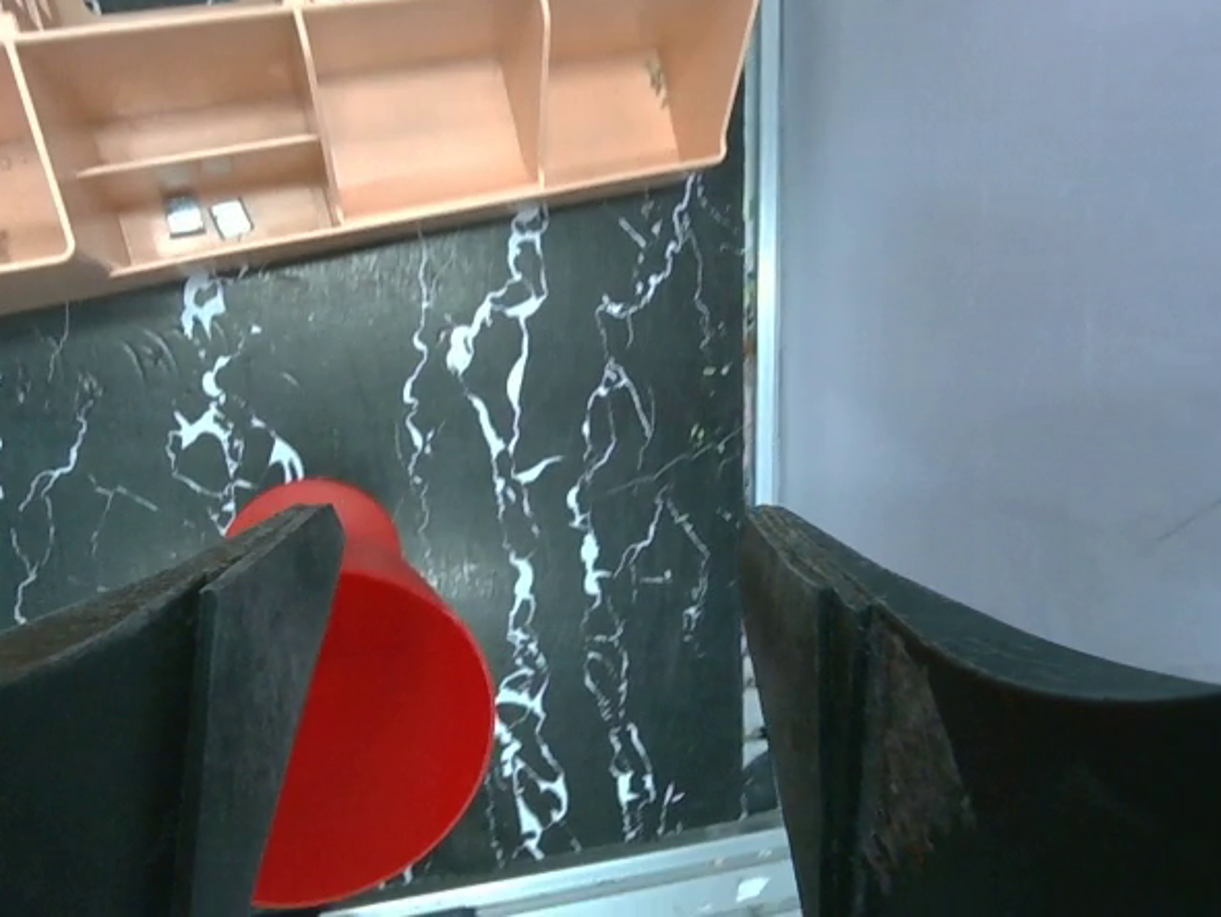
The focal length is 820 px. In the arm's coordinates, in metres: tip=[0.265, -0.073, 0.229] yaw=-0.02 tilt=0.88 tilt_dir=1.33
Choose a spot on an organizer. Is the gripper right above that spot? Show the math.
Organizer: pixel (98, 152)
Where the gripper would land: (413, 454)
Offset right in the image ≈ -0.119 m
Offset up in the image ≈ 0.115 m
Image right, in the arm's axes = (cos(yaw), sin(yaw)) = (cos(-0.02), sin(-0.02)) = (1.000, -0.020)
Image up, in the arm's axes = (-sin(yaw), cos(yaw)) = (0.020, 1.000)
Move = offset right × image right + offset up × image up = -0.119 × (1.000, -0.020) + 0.115 × (0.020, 1.000) = (-0.117, 0.117) m
Goal = tip + move = (0.265, -0.073) + (-0.117, 0.117) = (0.148, 0.044) m
Distance to move = √((-0.117)² + 0.117²) = 0.165 m
Lined up (within 0.02 m)? 0.165 ≥ 0.02, so no
